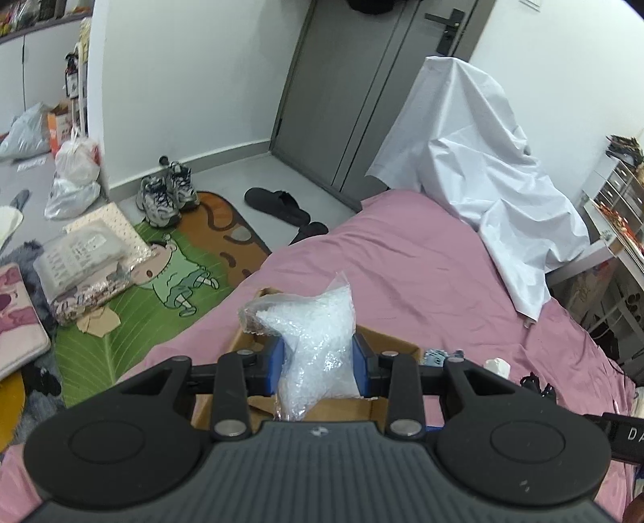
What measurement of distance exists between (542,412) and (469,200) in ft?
2.263

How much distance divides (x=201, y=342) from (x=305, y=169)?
132.6 cm

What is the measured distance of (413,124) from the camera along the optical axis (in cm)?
67.9

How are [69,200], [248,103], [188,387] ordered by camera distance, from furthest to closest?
1. [248,103]
2. [69,200]
3. [188,387]

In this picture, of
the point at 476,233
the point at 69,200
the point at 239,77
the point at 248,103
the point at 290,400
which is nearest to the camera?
the point at 290,400

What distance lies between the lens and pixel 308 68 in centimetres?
119.6

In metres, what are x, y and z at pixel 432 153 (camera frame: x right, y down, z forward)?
(0.257, -0.261, 0.609)

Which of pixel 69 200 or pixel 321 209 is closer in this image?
pixel 69 200

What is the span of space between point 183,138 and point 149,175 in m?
0.215

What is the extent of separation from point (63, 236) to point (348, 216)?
119.2 centimetres

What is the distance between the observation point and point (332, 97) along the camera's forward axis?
1202mm

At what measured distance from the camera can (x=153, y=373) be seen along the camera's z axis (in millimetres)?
81

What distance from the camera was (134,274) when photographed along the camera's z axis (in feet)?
2.616

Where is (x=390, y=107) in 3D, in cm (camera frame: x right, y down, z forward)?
(29.3, -65.5, 106.9)

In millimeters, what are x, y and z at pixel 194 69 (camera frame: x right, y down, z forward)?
(-470, -755, 882)

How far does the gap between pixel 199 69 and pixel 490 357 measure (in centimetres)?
125.6

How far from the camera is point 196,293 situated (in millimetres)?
832

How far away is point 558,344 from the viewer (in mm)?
442

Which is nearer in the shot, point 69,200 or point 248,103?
point 69,200

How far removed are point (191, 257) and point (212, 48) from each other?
0.808 metres

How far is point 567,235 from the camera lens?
0.574 m

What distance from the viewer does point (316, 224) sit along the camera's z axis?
3.872 ft

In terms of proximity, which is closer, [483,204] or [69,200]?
[483,204]
